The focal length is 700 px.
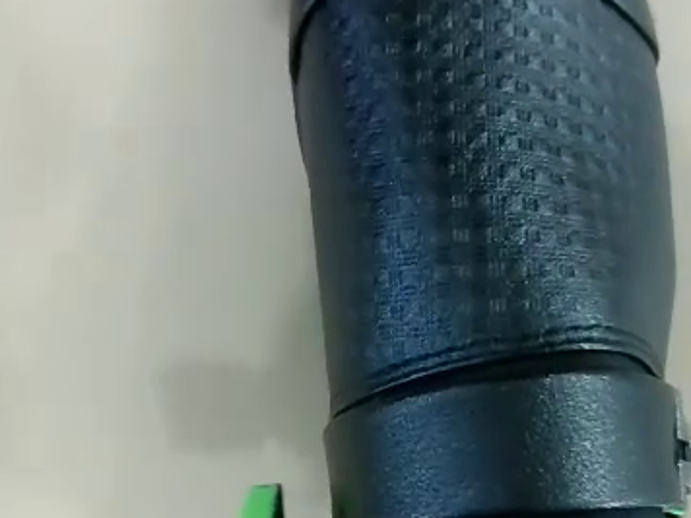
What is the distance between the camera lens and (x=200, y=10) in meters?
0.167

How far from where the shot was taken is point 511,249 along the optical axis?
11.3 centimetres

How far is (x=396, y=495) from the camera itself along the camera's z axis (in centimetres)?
10.4

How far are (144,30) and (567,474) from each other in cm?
14.2

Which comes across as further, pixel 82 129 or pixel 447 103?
pixel 82 129

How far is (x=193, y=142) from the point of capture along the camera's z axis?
0.176 metres

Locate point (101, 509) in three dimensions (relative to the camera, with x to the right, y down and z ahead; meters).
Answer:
(-0.080, 0.080, 0.209)

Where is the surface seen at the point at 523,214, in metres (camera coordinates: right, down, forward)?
(0.029, -0.008, 0.114)

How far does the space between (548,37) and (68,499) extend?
19.4 cm

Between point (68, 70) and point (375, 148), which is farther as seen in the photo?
point (68, 70)

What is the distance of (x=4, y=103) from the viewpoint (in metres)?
0.172

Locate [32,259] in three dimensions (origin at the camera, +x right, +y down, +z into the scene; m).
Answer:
(-0.088, -0.001, 0.185)

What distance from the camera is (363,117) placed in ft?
0.405

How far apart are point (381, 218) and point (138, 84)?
0.087 m

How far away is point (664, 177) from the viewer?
4.94 inches

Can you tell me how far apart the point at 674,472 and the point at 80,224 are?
0.155 meters

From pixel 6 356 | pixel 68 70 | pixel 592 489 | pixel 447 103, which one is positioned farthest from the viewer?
pixel 6 356

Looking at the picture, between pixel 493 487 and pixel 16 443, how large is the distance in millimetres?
166

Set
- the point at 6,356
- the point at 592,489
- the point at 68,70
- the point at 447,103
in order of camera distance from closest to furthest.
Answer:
the point at 592,489 → the point at 447,103 → the point at 68,70 → the point at 6,356

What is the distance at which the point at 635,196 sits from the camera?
119 millimetres

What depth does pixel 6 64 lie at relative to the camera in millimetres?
169

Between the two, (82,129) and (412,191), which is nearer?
(412,191)

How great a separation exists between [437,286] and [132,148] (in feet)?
0.330
